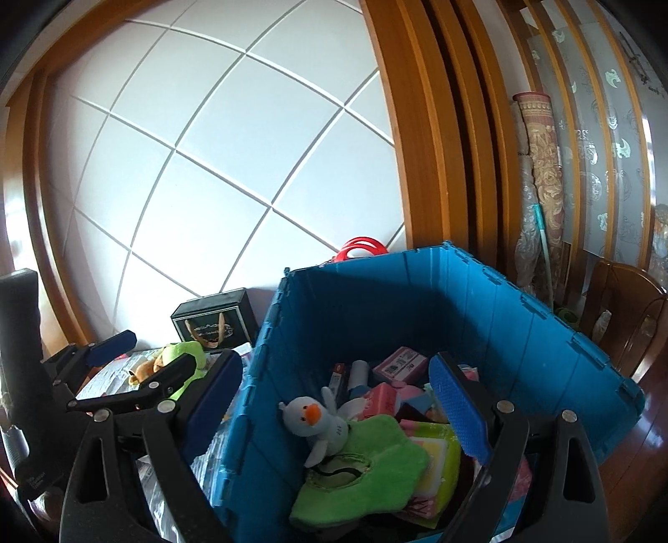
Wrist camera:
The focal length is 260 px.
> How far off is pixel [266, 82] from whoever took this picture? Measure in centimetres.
The depth is 64.8cm.
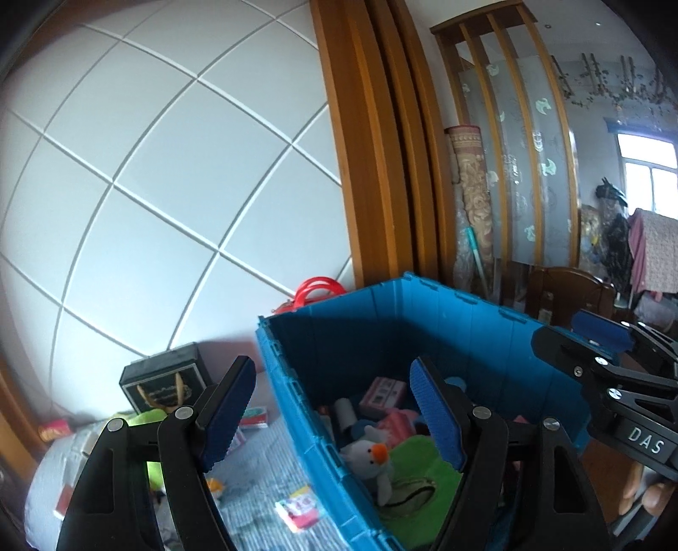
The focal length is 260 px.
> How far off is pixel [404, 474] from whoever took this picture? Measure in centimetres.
The depth is 30.0cm.
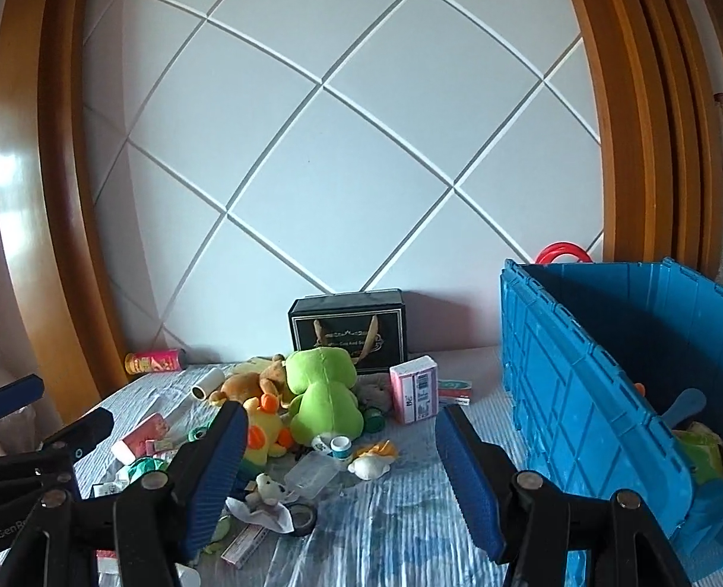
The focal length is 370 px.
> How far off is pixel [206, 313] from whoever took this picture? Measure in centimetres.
The depth is 101.4cm.
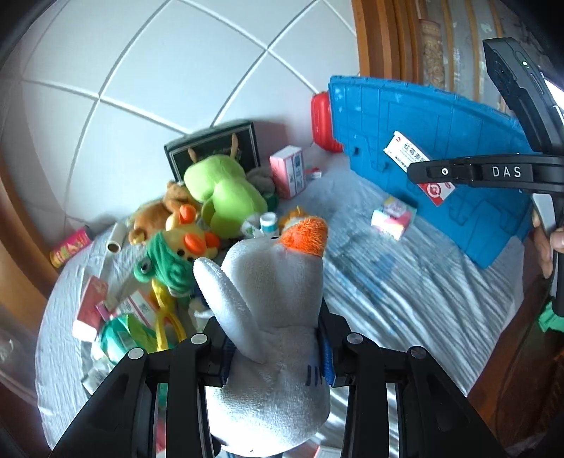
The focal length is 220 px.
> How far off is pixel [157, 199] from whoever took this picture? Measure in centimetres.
The depth is 69.5cm.
